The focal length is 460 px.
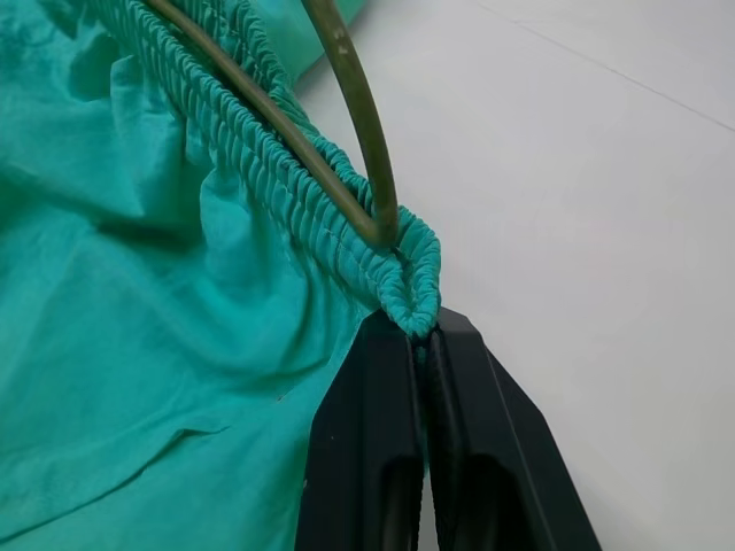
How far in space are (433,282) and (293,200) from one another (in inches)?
1.45

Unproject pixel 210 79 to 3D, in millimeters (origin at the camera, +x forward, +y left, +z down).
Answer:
(108, 37, -47)

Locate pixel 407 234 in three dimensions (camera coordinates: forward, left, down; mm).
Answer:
(87, -8, -8)

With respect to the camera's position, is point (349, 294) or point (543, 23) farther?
point (543, 23)

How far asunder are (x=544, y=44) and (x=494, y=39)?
35 millimetres

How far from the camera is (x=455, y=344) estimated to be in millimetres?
73

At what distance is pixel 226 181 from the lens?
0.391 ft

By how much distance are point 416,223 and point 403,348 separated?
1.06 inches

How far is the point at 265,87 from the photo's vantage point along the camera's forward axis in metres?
0.11

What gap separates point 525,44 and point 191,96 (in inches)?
10.63

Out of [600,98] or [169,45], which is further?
[600,98]

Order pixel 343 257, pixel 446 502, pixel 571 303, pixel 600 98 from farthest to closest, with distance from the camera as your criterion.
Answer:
pixel 600 98, pixel 571 303, pixel 343 257, pixel 446 502

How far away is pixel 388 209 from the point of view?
8.4cm

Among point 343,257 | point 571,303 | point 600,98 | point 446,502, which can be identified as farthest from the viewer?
point 600,98

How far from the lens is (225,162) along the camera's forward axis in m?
0.12

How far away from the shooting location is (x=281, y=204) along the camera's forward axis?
0.10 metres

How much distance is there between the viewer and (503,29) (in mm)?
313

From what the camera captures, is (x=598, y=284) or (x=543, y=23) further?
(x=543, y=23)

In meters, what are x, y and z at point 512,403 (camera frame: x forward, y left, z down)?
(0.067, -0.022, 0.019)

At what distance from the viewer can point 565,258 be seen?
217mm

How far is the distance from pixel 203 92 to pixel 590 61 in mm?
289

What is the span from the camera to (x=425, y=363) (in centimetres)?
7.6

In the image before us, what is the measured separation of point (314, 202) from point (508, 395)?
0.05 metres
